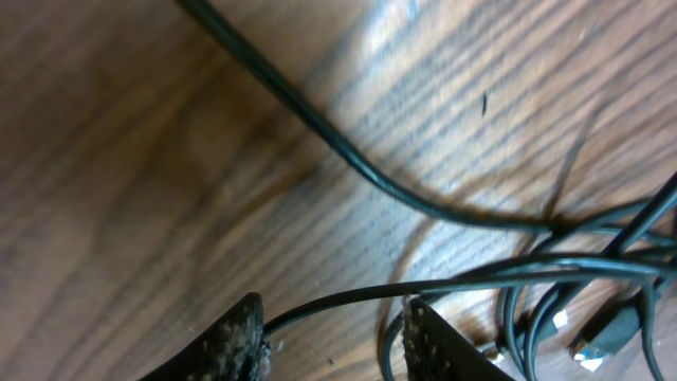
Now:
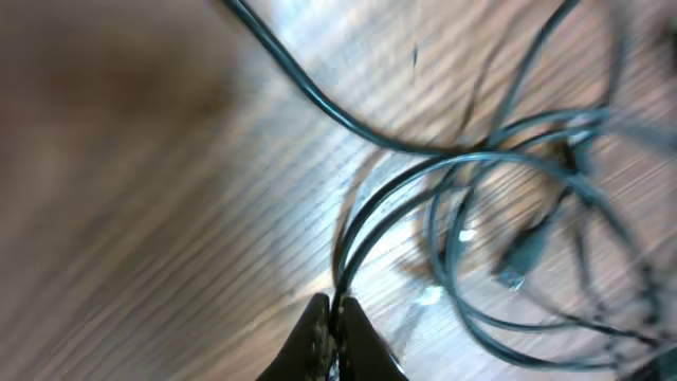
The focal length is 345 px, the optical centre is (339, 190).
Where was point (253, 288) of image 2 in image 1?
[287, 357]
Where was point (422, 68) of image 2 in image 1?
[494, 116]
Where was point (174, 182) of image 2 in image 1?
[196, 252]
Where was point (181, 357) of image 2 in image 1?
out of view
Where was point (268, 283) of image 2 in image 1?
[303, 352]
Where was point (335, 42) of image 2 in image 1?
[381, 93]
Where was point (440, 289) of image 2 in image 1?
[508, 361]
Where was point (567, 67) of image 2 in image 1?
out of view
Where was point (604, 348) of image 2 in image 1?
out of view
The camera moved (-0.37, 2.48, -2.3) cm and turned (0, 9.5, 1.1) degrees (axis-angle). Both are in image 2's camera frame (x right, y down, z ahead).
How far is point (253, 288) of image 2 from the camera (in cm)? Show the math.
Same point in image 1: (287, 357)
Lens distortion: small
Without the rotation = (287, 357) rotated by (0, -9.5, -1.1) degrees = (230, 365)
Shift in y = 365 - 288 = 77 px
Pixels from centre = 365 - 190 = 175 px
Depth = (focal length × move down - pixels from centre × move ahead) / shift = (345 × 2.48 - 175 × (-2.3)) / 77 = (855.6 - (-402.5)) / 77 = 1258.1 / 77 = 16.3 cm
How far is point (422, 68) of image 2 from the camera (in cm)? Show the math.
Same point in image 1: (494, 116)
Lens distortion: small
Without the rotation = (494, 116) rotated by (0, -9.5, -1.1) degrees = (428, 118)
Shift in y = 118 - 68 = 50 px
Pixels from centre = 118 - 190 = -72 px
Depth = (focal length × move down - pixels from centre × move ahead) / shift = (345 × 2.48 - (-72) × (-2.3)) / 50 = (855.6 - 165.6) / 50 = 690 / 50 = 13.8 cm
